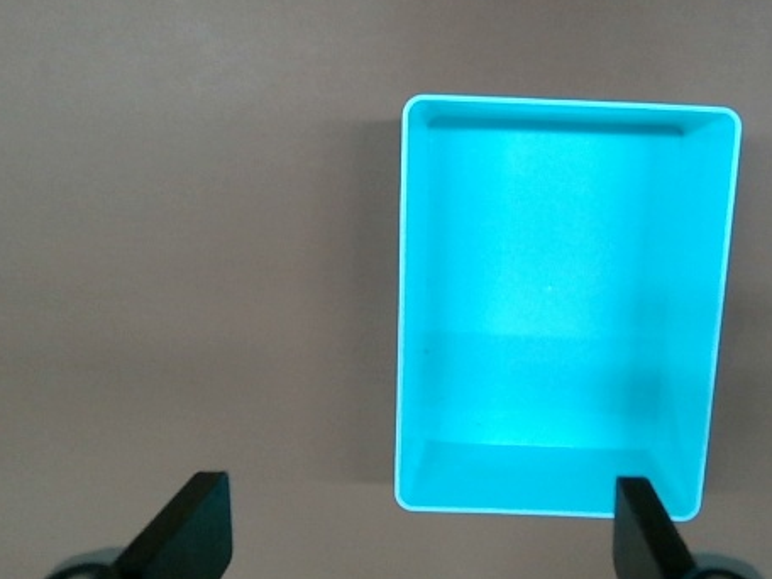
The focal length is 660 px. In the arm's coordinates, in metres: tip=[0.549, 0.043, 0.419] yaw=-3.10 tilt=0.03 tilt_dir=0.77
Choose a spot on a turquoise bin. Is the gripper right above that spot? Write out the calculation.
Turquoise bin: pixel (566, 224)
Going straight down, the gripper lands at: (466, 254)
Gap right in the image: about 0.086 m
Gap up in the image: about 0.025 m
Image right, in the arm's axes = (cos(yaw), sin(yaw)) = (cos(-3.10), sin(-3.10)) = (-0.999, -0.042)
Image up, in the arm's axes = (-sin(yaw), cos(yaw)) = (0.042, -0.999)
Move = gap right * image right + gap up * image up = 0.086 * (-0.999, -0.042) + 0.025 * (0.042, -0.999) = (-0.085, -0.029) m
New position = tip + move = (0.549, 0.043) + (-0.085, -0.029) = (0.464, 0.014) m
Distance to move = sqrt((-0.085)^2 + (-0.029)^2) = 0.090 m
Lined up (within 0.02 m)? 0.090 >= 0.02, so no
